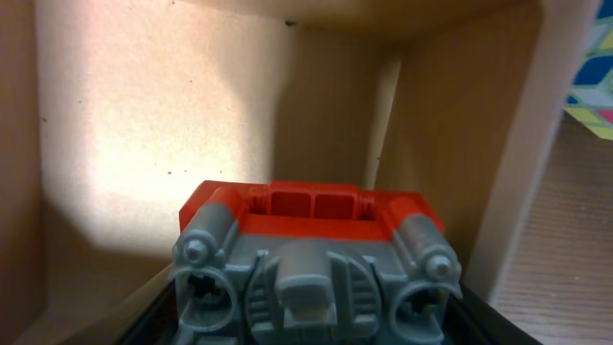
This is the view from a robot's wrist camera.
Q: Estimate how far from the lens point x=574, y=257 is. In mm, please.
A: about 206 millimeters
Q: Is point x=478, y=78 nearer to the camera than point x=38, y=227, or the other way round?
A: point x=478, y=78
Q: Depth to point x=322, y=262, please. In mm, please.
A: about 64 millimeters
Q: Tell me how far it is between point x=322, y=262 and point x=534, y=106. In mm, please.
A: about 64 millimeters
